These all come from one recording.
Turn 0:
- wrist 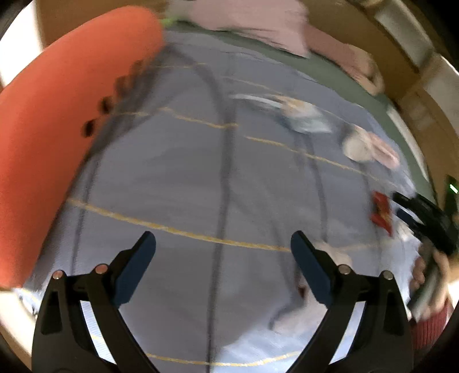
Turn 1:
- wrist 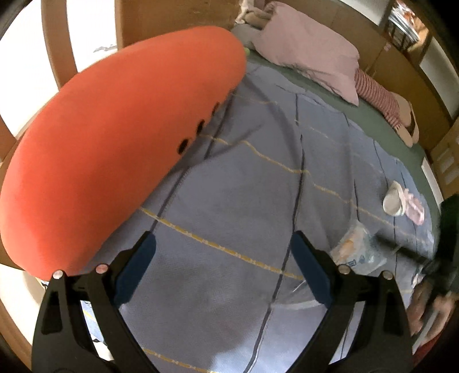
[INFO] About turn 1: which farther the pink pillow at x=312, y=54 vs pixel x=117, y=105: the pink pillow at x=312, y=54
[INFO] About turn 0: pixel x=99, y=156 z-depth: 18.4 cm
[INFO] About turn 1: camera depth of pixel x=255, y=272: 18.4 cm
